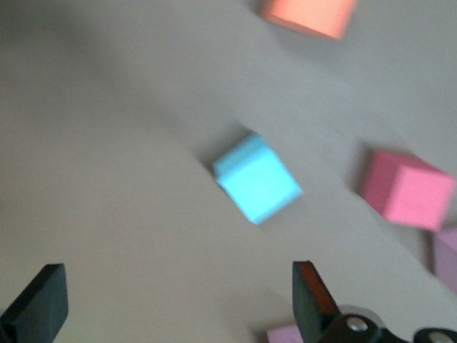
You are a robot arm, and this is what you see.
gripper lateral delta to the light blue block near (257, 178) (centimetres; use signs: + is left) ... -6.5
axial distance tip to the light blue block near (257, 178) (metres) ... 0.221
